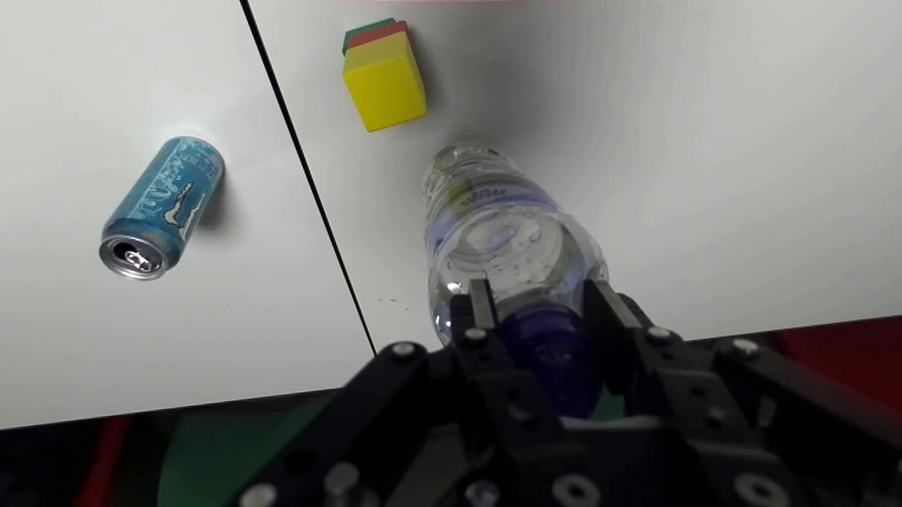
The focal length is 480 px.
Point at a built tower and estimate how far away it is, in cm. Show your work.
Pixel: (385, 87)
Endpoints: (346, 85), (417, 65)
Apparent size = √((417 - 346)² + (85 - 65)²) = 74 px
Real size ≈ 5.4 cm
Distance from the camera = focal length · real size / apparent size = 480 · 5.4 / 74 = 35.0 cm
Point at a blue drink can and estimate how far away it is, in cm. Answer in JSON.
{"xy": [165, 201], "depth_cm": 44.5}
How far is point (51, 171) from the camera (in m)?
0.55
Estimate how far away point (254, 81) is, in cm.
49.2
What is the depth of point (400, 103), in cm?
36.1
